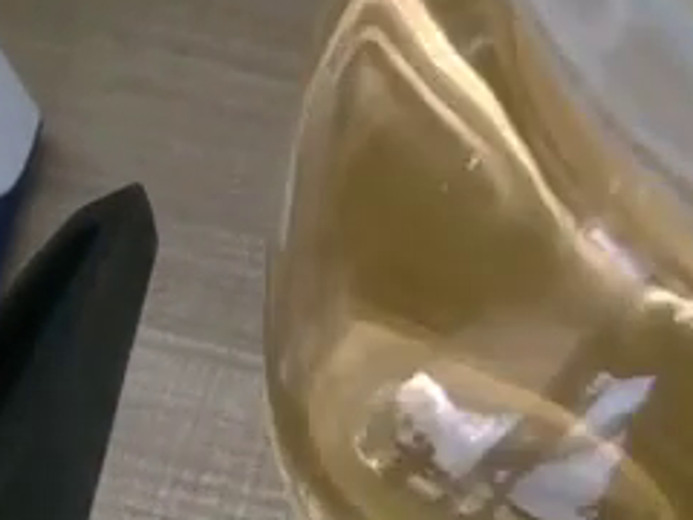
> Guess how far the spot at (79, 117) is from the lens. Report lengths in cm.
23.3
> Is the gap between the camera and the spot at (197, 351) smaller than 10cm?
No
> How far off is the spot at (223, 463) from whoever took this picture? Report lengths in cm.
19.7
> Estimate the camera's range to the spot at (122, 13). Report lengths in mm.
251
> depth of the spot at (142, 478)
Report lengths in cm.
19.6
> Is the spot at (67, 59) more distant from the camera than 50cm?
No
